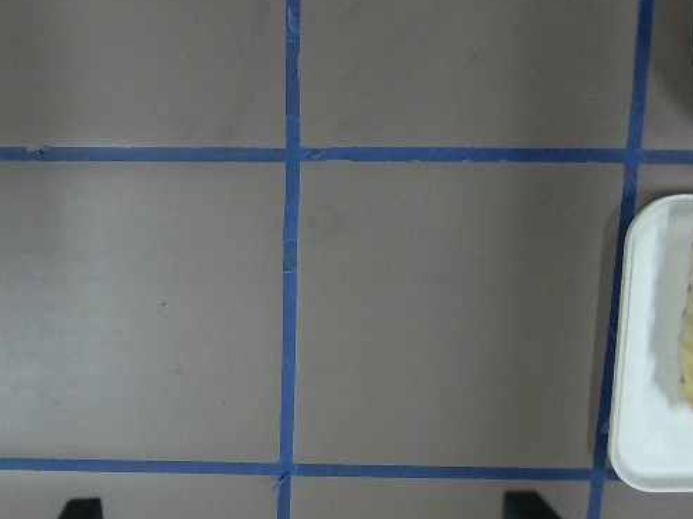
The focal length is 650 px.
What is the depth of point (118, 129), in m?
0.465
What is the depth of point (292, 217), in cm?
47.2
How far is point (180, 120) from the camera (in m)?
0.463
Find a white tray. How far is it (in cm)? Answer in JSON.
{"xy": [654, 436], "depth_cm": 49.0}
